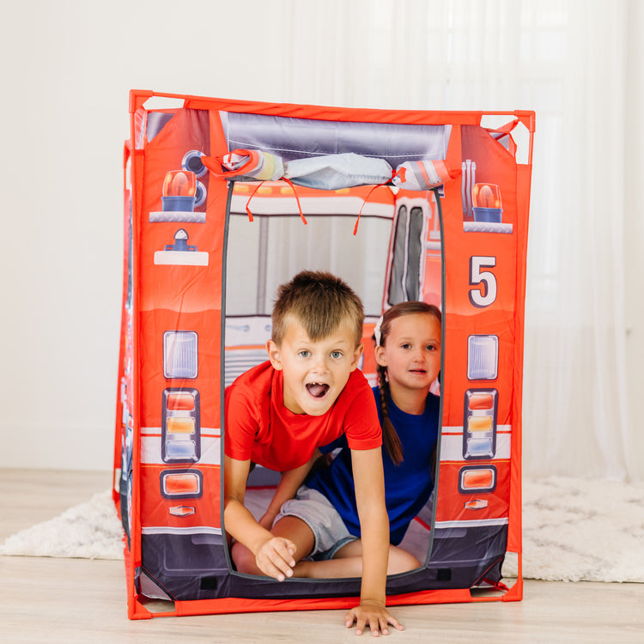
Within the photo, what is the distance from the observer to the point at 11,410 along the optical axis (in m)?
2.81

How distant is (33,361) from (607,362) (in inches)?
90.7

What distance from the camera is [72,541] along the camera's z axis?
1892 mm

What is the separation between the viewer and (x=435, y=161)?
149cm

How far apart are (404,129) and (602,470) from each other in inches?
71.3

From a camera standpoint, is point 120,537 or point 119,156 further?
point 119,156

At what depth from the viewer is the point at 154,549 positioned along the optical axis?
1.45m

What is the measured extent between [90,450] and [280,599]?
155 centimetres

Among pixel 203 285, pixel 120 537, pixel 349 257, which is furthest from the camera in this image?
pixel 349 257

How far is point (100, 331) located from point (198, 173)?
1.57 metres

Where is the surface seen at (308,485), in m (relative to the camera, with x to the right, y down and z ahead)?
(-0.04, 0.45, 1.90)

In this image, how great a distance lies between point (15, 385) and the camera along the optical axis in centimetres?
280

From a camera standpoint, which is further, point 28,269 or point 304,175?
point 28,269

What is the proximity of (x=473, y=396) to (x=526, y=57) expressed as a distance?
67.6 inches

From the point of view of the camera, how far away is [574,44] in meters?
2.65

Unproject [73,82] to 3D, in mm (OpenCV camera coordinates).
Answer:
(-990, -955, 2732)

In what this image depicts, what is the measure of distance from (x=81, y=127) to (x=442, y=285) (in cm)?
187

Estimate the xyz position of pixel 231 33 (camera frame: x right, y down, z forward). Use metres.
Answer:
(-0.36, -1.14, 2.72)

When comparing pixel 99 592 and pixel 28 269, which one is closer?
pixel 99 592

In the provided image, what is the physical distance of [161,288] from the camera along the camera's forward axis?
1424 mm

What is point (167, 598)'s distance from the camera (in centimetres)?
149

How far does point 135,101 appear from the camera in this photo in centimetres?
141

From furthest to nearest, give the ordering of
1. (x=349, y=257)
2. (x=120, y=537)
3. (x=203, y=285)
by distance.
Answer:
(x=349, y=257)
(x=120, y=537)
(x=203, y=285)
